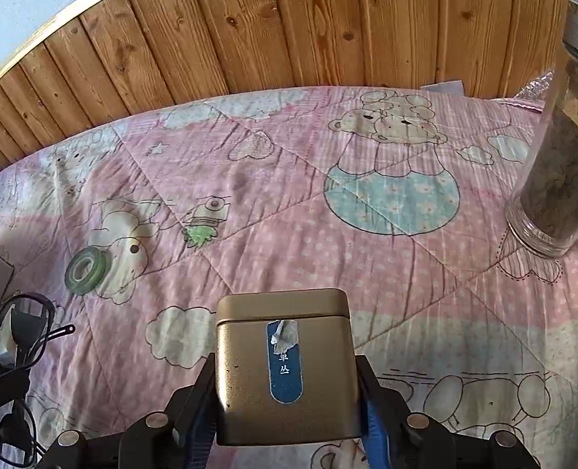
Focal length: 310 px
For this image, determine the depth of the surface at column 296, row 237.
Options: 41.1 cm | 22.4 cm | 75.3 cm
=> 22.4 cm
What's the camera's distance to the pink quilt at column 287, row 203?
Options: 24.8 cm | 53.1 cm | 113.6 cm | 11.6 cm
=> 24.8 cm
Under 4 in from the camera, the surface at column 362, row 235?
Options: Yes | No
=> No
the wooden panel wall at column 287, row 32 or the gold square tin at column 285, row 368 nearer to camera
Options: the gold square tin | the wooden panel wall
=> the gold square tin
